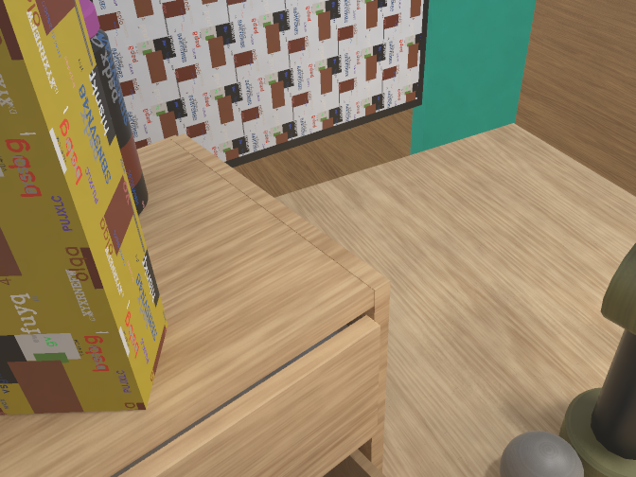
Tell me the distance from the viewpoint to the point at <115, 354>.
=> Around 10.8 inches.
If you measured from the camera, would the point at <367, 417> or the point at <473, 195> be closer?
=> The closer one is the point at <367, 417>.
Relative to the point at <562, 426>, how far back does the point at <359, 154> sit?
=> Roughly 79.7 inches.
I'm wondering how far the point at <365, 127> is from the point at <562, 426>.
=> ~90.9 inches
